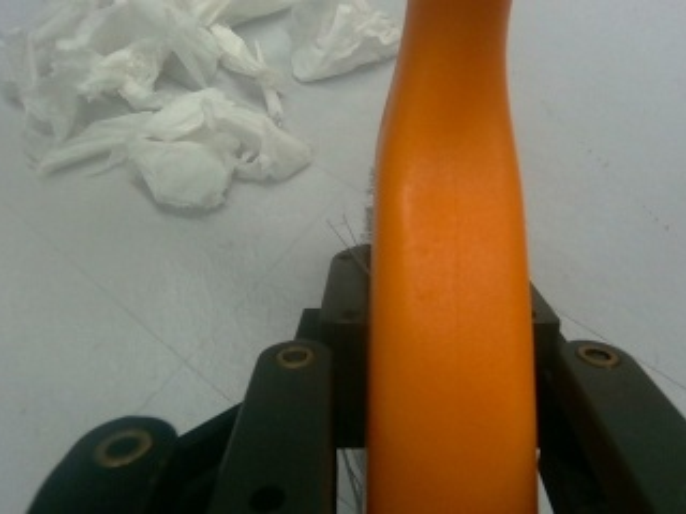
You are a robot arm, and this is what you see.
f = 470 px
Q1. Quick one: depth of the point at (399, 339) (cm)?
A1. 7.1 cm.

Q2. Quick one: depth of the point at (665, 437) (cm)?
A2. 5.3 cm.

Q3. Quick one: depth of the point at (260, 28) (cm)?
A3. 24.1 cm.

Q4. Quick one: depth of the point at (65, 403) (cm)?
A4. 16.4 cm.

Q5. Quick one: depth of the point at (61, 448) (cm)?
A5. 15.7 cm.

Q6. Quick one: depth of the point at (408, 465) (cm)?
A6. 6.6 cm.

